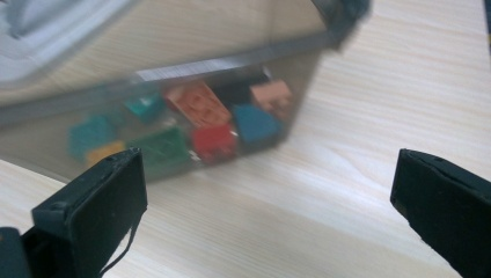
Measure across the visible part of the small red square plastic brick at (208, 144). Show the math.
Real span: about 3.2 cm
Opposite edges: (194, 147), (236, 140)
Span in pixels = sqrt((236 - 194)^2 + (147 - 140)^2) = 43 px
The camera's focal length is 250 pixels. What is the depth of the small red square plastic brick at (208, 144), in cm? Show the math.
Depth = focal length * real span / span in pixels = 250 * 3.2 / 43 = 18.6 cm
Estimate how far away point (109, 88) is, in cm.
10.5
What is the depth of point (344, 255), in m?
0.19
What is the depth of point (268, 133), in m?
0.21
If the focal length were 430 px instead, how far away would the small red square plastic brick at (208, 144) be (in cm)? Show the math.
Depth = focal length * real span / span in pixels = 430 * 3.2 / 43 = 32.0 cm
